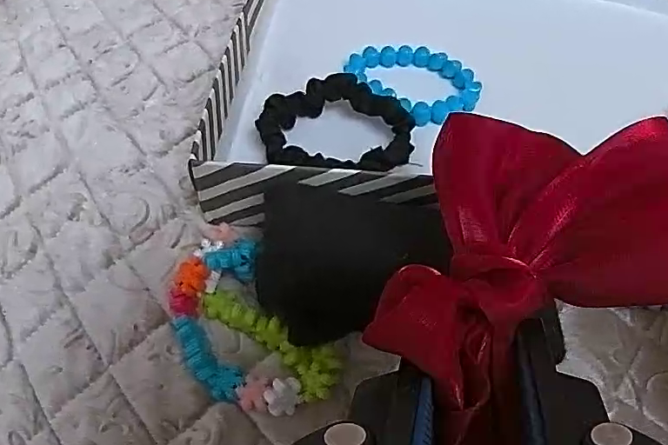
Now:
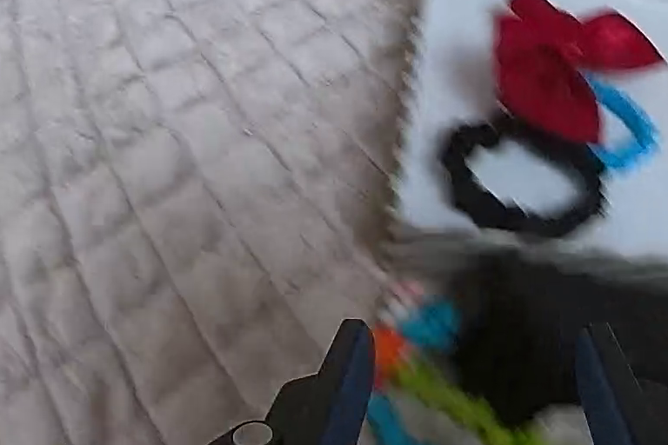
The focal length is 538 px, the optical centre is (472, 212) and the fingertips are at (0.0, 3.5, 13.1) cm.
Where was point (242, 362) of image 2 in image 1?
[87, 303]
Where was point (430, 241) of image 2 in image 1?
[225, 179]
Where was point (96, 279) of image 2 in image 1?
out of view
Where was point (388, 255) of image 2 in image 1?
[203, 204]
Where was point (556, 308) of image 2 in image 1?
[336, 225]
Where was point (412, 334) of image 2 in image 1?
[216, 265]
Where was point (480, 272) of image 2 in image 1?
[266, 202]
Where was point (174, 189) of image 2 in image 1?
[52, 177]
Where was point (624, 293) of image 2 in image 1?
[418, 212]
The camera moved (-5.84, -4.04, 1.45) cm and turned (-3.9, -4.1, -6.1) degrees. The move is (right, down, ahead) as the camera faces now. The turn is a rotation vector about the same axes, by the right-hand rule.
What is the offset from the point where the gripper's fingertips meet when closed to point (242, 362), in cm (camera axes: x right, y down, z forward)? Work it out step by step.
In image 1: (87, 303)
Lens distortion: significant, but it mostly cancels in the depth
With the camera's turn undone = (87, 303) rotated by (3.9, 4.1, 6.1) degrees = (140, 225)
Parallax in y = 225 - 362 = -137 px
Pixels from centre = 225 - 212 = 13 px
Depth = (focal length * move down - pixels from centre * move ahead) / parallax = (538 * (-4.04) - 13 * 1.45) / (-137) = (-2173.52 - 18.85) / (-137) = -2192.37 / (-137) = 16.0 cm
Right of the camera ~ -7.6 cm
Down from the camera ~ 5.0 cm
From the fingertips = (right, down, depth) - fingertips = (-7.6, 5.0, 16.0) - (0.0, 3.5, 13.1) = (-7.6, 1.5, 2.9) cm
Would closing now pinch that exact spot? no
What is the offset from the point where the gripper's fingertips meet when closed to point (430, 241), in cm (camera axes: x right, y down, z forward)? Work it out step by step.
In image 1: (225, 179)
Lens distortion: too large to triangulate
Estimated depth ~ 16.3 cm
Right of the camera = (x - centre x) * depth / focal length = (430 - 472) * 16.3 / 538 = -1.3 cm
Down from the camera = (y - centre y) * depth / focal length = (241 - 212) * 16.3 / 538 = 0.9 cm
From the fingertips = (right, down, depth) - fingertips = (-1.3, 0.9, 16.3) - (0.0, 3.5, 13.1) = (-1.3, -2.6, 3.2) cm
Would closing now pinch that exact spot? no
